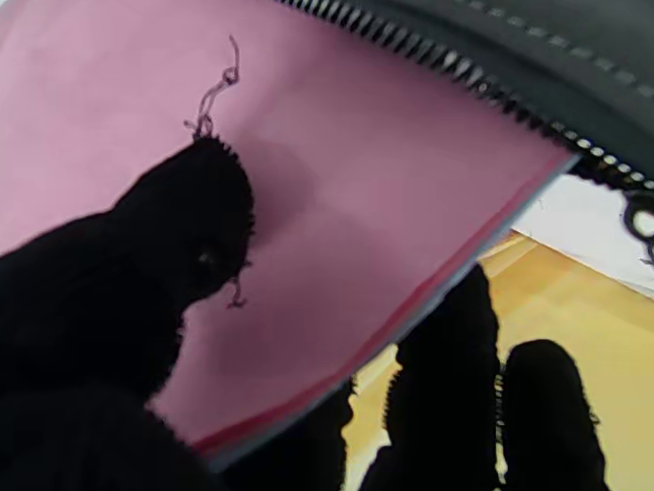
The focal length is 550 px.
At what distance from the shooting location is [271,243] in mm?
112

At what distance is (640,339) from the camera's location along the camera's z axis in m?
0.488

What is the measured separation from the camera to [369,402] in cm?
50.6

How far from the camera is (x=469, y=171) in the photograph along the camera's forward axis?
0.106 meters

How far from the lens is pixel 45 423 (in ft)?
0.163

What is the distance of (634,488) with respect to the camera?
416mm

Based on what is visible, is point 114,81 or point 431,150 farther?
point 114,81

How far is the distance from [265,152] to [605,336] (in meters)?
0.456

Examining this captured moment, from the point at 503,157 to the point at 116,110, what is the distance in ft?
0.315

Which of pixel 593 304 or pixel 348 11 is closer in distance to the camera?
pixel 348 11

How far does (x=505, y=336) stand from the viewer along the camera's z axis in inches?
20.38

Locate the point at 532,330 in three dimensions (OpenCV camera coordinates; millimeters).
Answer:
(176, 74, 517)

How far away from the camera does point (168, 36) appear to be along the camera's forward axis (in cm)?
14.2

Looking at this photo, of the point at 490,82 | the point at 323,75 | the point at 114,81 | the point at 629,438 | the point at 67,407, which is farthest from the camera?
the point at 629,438

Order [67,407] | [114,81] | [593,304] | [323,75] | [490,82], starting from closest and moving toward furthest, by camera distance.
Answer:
1. [67,407]
2. [490,82]
3. [323,75]
4. [114,81]
5. [593,304]

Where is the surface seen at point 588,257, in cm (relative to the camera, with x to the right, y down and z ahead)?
(21.6, 1.0, 50.7)

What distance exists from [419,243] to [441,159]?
0.056ft

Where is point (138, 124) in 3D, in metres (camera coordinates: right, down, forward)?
(-0.048, -0.031, 0.137)

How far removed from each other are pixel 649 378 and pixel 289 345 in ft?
1.466

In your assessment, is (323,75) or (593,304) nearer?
(323,75)

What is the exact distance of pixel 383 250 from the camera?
0.346 ft

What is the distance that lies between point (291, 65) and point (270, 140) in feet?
0.062

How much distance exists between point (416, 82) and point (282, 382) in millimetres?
64
